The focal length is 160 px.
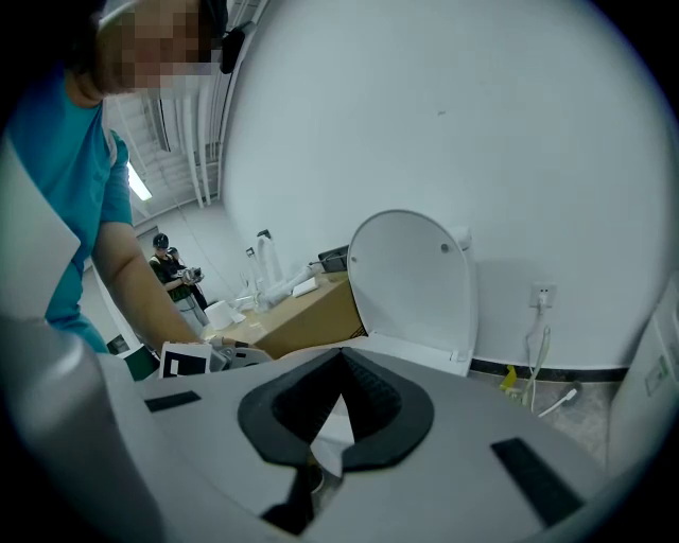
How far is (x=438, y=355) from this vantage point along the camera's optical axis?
368 mm

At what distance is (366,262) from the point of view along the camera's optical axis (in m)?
0.472

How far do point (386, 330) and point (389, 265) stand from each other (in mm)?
241

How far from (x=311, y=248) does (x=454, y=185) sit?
0.916 metres

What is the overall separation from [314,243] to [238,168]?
5.056 ft

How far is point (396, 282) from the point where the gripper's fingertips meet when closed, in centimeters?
34.9

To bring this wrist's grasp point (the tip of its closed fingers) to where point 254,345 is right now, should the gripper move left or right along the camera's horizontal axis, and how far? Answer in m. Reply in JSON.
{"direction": "left", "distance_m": 0.214}

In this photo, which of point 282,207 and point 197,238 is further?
point 197,238

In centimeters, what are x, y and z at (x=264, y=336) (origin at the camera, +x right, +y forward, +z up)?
(-19.9, 37.6, -17.8)

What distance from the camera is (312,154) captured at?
2.373 ft

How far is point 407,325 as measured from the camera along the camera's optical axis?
438 mm

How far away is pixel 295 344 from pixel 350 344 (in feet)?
0.685

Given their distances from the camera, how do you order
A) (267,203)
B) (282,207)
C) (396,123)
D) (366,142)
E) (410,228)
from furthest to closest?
(267,203), (282,207), (366,142), (396,123), (410,228)

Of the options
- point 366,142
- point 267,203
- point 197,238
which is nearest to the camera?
point 366,142

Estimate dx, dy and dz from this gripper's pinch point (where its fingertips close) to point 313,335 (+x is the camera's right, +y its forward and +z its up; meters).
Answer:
(-0.078, 0.358, -0.152)

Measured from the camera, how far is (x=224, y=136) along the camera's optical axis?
1.433 metres

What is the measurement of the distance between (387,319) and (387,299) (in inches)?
3.10

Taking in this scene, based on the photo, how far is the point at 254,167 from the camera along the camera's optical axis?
4.030ft

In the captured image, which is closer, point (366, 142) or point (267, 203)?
point (366, 142)

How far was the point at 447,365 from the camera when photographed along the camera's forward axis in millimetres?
335

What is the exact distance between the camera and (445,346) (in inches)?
14.32

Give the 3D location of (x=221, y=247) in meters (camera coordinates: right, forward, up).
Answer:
(-2.591, 2.978, 0.451)

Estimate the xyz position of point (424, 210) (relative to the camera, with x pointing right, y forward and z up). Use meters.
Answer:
(0.285, 0.494, 0.198)

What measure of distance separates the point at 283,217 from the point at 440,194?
1122mm

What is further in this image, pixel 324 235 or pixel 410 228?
pixel 324 235

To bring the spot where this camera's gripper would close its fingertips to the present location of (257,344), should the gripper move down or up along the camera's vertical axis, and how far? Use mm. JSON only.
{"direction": "down", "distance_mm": 141}

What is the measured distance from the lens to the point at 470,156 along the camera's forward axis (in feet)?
1.052
